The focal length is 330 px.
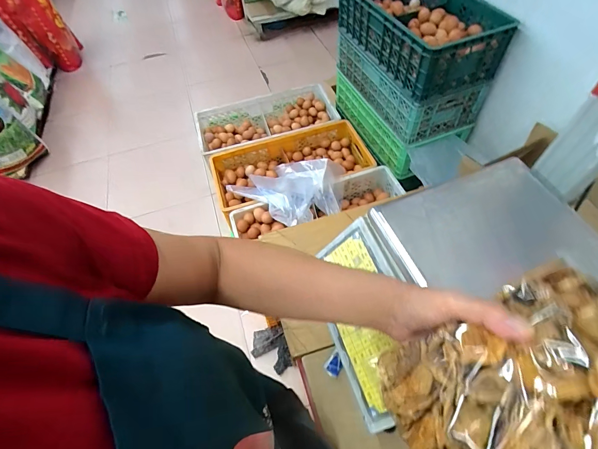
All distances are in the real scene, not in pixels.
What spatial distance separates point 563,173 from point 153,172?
1.767 m

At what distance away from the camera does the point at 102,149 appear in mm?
1675

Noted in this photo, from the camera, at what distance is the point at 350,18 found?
1061 mm

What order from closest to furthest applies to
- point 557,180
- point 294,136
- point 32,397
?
point 32,397
point 557,180
point 294,136

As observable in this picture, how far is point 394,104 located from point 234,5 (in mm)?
929

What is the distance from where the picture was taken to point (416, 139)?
1.152 meters

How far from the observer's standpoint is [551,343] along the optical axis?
22.2 cm

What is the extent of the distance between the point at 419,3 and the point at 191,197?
4.413 feet

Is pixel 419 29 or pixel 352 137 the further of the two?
pixel 352 137

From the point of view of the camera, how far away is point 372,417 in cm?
44.2

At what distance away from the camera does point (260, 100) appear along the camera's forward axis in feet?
4.638

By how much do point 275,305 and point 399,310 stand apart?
0.133m

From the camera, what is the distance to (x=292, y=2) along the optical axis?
4.961 feet

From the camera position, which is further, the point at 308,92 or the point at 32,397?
the point at 308,92

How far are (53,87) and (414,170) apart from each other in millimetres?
1603

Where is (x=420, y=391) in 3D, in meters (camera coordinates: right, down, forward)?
(0.099, 0.136, 0.266)

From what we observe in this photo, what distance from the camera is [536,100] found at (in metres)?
0.988

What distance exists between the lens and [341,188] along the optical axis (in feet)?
3.999

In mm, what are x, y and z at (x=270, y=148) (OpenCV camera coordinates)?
(-117, -316, 1352)

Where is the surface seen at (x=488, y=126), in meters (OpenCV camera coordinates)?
(0.657, -0.339, 1.129)

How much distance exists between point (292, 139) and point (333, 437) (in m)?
1.078

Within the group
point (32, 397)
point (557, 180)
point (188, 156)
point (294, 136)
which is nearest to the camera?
point (32, 397)

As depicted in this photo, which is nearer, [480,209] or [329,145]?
[480,209]
